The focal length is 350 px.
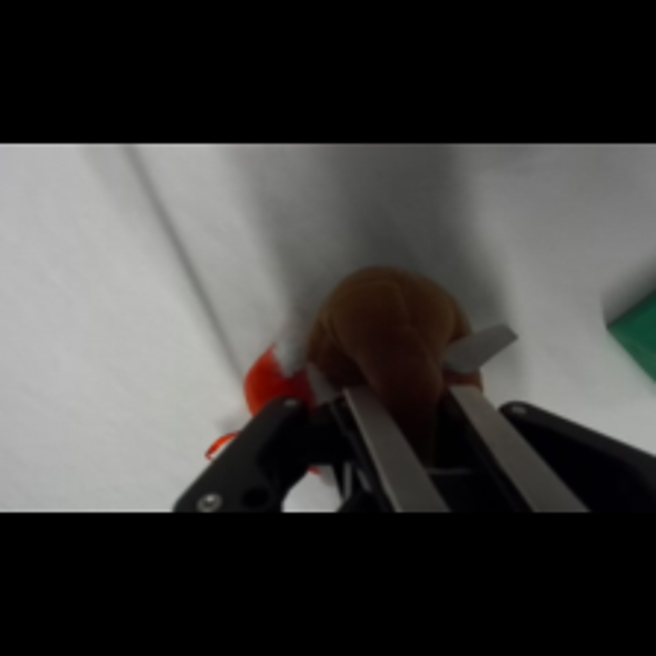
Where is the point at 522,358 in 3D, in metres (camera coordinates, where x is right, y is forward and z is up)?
(0.107, 0.196, -0.015)

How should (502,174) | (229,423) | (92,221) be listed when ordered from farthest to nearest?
(229,423) → (92,221) → (502,174)

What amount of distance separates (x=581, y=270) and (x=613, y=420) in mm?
93

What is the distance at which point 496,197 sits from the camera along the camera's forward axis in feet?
0.558

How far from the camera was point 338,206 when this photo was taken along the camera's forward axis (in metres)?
0.177

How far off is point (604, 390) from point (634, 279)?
6.3 centimetres

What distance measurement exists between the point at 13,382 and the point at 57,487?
8.4cm

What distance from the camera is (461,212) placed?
17.4 centimetres

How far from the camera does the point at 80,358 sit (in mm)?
217

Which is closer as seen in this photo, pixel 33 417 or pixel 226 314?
pixel 226 314

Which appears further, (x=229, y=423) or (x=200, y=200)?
(x=229, y=423)

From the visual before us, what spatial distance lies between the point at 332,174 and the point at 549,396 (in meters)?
0.171

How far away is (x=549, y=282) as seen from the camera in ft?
0.596

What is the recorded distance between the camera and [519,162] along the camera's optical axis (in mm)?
164

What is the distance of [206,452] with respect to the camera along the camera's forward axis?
0.759 feet

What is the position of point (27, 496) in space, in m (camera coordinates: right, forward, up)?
(-0.219, 0.257, -0.120)

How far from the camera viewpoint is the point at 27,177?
0.601 ft

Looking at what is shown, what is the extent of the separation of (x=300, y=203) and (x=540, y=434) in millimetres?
142

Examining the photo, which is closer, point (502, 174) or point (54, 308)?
point (502, 174)

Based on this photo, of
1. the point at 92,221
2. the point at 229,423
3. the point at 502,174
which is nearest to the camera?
the point at 502,174

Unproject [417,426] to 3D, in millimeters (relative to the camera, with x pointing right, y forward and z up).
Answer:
(29, 115, -31)

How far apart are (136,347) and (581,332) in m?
0.250

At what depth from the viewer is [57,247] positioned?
0.195 metres
